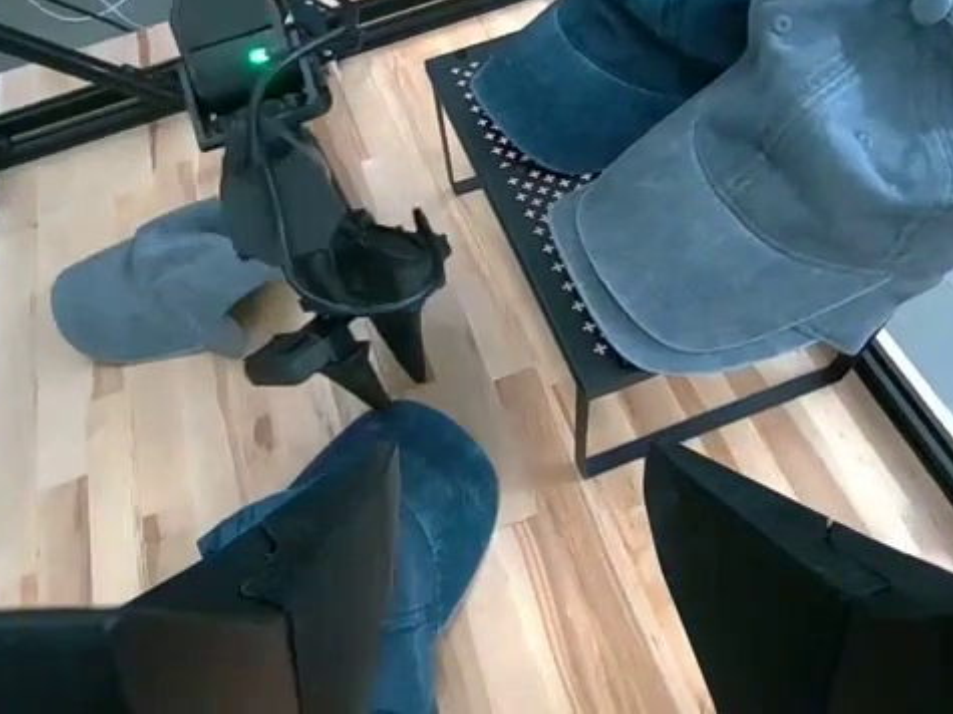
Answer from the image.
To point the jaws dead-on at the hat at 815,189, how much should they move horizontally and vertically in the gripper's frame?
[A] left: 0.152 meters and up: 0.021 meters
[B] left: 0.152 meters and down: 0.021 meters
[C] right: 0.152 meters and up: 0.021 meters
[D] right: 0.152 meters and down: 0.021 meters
C
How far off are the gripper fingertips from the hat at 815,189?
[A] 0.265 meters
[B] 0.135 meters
A
